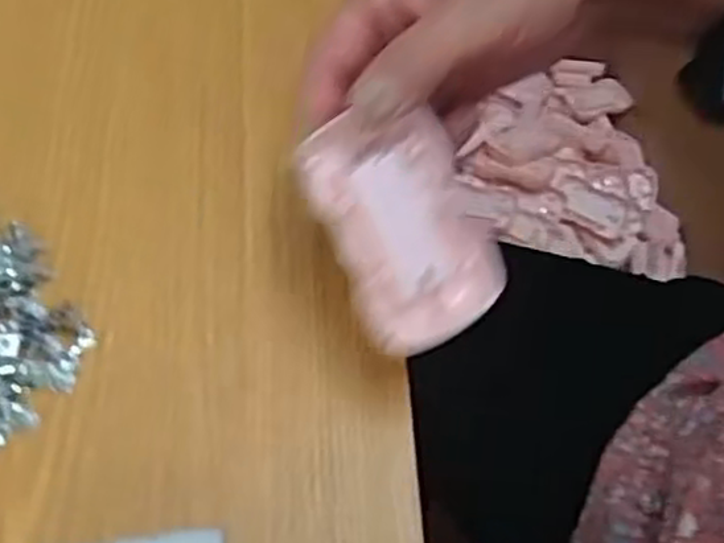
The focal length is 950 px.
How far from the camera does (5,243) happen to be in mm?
415

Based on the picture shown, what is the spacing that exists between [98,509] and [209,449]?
46 mm

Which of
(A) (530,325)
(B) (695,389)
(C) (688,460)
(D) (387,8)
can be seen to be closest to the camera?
(D) (387,8)

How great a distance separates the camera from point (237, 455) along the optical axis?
37.7 cm

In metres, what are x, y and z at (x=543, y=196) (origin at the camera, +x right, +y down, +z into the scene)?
(0.209, -0.087, 1.088)

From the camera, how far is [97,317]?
0.40 meters

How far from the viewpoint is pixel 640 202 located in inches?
45.45

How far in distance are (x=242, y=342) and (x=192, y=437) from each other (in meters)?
0.04

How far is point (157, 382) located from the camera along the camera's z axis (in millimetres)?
392

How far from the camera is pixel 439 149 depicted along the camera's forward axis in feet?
1.19

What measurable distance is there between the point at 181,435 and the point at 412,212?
0.13 m

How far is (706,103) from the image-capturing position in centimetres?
38.9

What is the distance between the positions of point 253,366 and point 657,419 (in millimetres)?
224

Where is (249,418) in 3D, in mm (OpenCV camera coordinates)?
(-45, 58, 385)

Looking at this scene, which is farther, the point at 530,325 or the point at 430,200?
the point at 530,325

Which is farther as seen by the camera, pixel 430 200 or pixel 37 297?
pixel 37 297

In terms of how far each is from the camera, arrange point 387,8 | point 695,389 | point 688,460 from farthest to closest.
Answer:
1. point 695,389
2. point 688,460
3. point 387,8

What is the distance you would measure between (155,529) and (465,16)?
8.79 inches

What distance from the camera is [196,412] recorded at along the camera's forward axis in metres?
0.39

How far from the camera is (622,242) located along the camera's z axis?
1.10 meters

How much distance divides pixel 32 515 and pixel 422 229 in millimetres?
181

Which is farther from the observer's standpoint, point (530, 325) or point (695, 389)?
point (530, 325)

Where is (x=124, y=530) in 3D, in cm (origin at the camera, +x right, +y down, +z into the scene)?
(-8.9, 9.7, 36.8)
